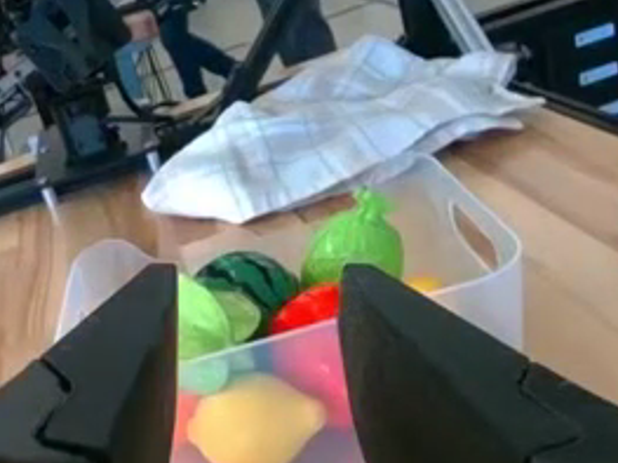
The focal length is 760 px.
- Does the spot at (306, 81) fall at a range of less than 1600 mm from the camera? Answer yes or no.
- yes
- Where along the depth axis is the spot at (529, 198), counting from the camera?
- 504 mm
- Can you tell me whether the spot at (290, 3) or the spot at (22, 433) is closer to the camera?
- the spot at (22, 433)
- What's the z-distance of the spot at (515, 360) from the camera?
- 80 mm
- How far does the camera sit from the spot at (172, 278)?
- 98 mm
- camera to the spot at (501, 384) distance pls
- 75 mm
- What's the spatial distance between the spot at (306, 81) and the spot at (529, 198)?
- 276 mm
